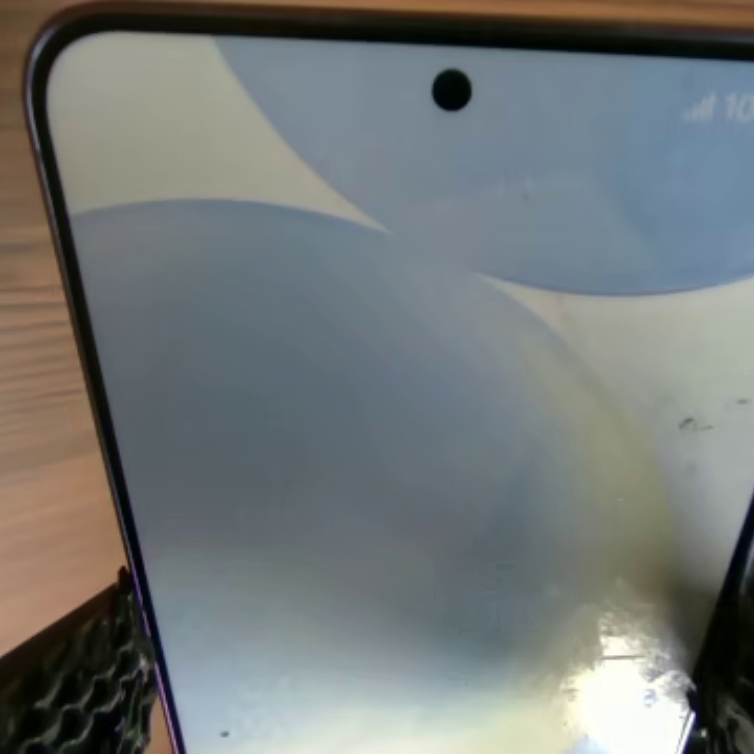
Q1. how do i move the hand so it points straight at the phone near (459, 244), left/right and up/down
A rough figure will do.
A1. You point straight at the phone after moving 0.00 meters right and 0.05 meters up.

